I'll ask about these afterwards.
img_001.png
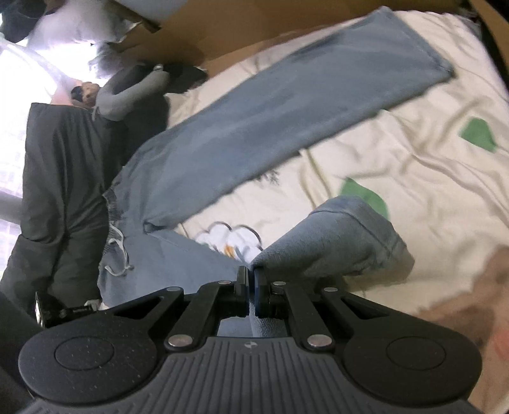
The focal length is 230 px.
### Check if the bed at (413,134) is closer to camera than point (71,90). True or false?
True

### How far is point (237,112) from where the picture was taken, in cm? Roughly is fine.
44cm

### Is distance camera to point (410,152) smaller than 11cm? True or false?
False

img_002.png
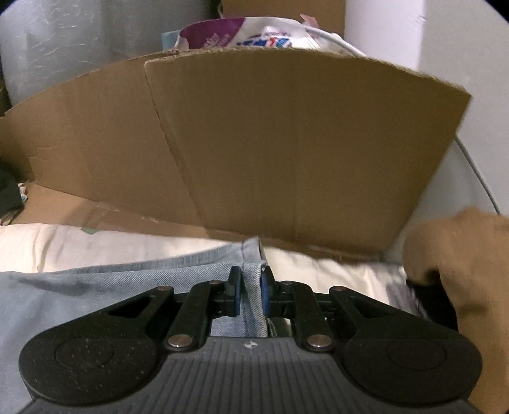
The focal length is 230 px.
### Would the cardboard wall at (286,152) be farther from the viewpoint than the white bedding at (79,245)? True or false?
False

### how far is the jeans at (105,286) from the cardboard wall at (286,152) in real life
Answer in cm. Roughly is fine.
21cm

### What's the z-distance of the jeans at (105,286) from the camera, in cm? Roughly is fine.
19cm

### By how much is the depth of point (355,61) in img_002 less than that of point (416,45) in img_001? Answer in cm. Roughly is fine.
11cm

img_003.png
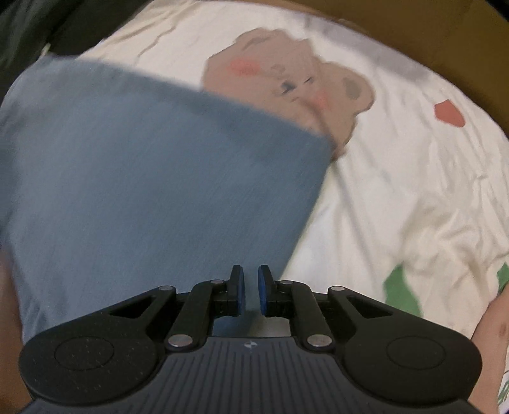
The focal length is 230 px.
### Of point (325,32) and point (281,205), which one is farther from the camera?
Point (325,32)

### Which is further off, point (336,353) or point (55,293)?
Point (55,293)

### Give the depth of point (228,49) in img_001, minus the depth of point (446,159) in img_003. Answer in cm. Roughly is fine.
39cm

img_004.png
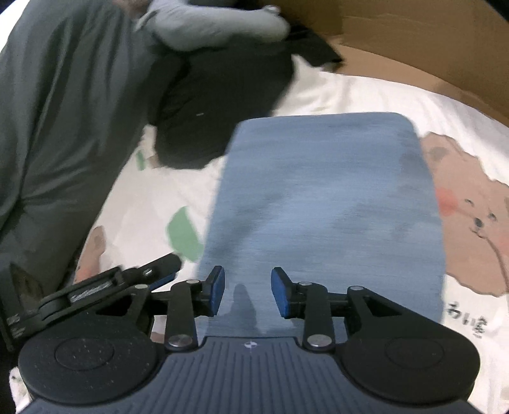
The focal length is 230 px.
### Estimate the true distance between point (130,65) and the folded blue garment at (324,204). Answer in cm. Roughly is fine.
41cm

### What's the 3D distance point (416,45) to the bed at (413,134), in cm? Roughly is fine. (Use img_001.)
17cm

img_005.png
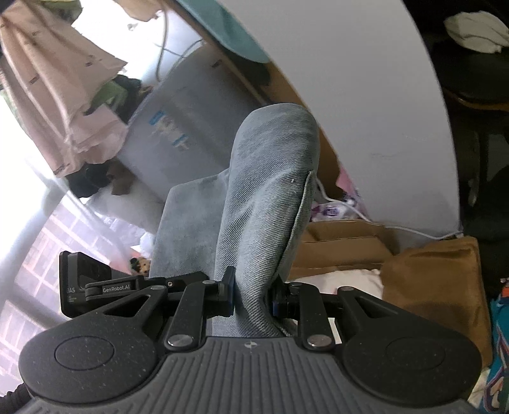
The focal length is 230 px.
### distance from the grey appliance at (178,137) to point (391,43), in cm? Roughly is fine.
61cm

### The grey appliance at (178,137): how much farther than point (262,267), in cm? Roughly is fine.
56cm

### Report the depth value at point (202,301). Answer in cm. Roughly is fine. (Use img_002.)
8cm

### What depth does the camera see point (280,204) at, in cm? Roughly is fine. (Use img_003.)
18cm

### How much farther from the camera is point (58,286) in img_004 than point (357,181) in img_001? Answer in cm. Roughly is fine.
15cm

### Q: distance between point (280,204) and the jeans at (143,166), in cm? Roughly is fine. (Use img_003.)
12cm

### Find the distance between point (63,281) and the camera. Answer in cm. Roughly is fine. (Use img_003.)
16cm

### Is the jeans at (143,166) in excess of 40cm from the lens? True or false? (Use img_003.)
False

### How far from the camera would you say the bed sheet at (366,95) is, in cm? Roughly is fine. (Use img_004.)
32cm

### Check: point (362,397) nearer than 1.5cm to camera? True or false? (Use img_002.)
False

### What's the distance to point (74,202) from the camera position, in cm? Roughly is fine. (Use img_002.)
35cm

